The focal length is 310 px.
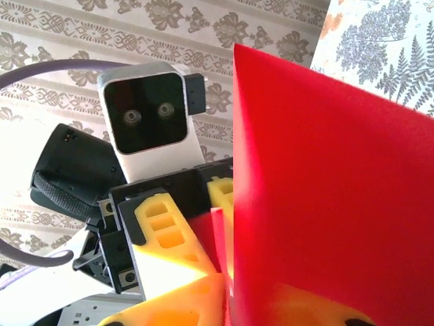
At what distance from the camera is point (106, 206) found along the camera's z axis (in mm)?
182

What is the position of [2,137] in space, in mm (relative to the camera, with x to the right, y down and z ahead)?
(-424, -51, 618)

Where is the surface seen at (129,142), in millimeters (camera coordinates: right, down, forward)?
(-49, -11, 172)

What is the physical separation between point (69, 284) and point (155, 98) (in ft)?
0.813

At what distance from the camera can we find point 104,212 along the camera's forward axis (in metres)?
0.182

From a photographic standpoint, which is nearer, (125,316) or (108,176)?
(125,316)

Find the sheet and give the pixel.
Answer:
[352,216]

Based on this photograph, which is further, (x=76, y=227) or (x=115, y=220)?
(x=76, y=227)

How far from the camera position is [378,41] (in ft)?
1.282

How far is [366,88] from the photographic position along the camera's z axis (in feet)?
1.304

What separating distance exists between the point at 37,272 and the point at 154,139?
10.03 inches

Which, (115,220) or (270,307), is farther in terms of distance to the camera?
(115,220)

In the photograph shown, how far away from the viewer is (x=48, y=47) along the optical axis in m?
0.595

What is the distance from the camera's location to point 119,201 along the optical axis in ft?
0.548

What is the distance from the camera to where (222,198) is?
6.04 inches

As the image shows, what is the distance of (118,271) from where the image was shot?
18.3cm

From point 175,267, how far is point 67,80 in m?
0.597

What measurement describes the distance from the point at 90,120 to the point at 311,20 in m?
0.499
